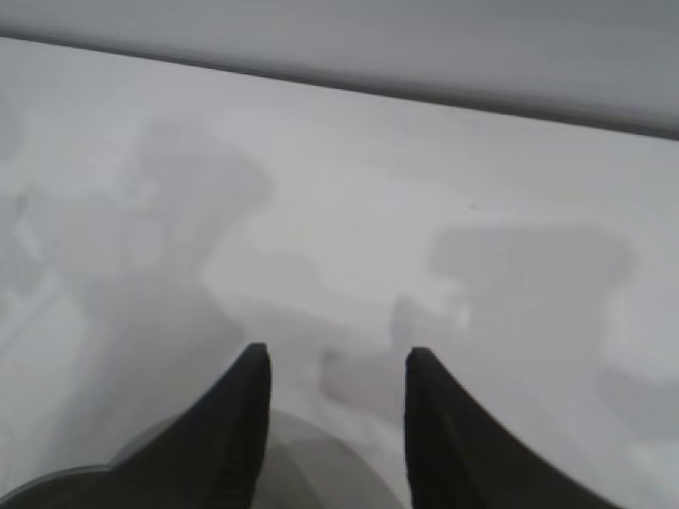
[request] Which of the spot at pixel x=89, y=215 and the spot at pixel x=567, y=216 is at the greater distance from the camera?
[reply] The more distant is the spot at pixel x=89, y=215.
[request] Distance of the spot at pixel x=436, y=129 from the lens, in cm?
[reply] About 33.4 centimeters from the camera.
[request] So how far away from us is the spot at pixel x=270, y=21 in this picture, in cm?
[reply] Roughly 35.6 centimeters from the viewpoint.
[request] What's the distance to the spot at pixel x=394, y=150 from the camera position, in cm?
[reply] Approximately 33.3 centimeters.
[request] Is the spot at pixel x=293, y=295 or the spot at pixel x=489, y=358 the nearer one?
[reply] Looks like the spot at pixel x=489, y=358.
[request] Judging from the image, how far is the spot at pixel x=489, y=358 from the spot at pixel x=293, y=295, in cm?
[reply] My estimate is 10.8 centimeters.
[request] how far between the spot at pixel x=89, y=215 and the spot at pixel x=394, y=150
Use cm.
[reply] Roughly 20.3 centimeters in a straight line.
